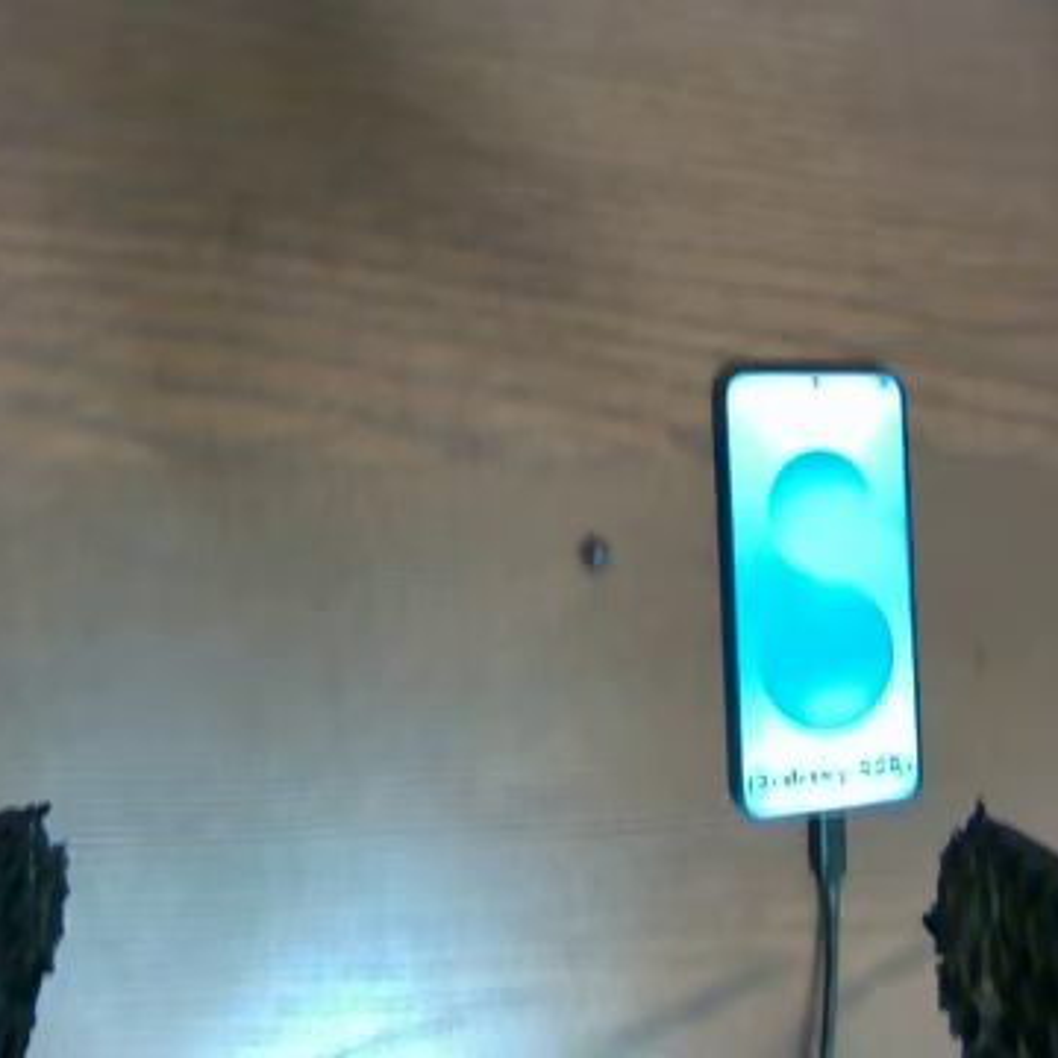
* **the phone near 809,415 span:** 16.2 cm
* **depth to the phone near 809,415:** 34.4 cm
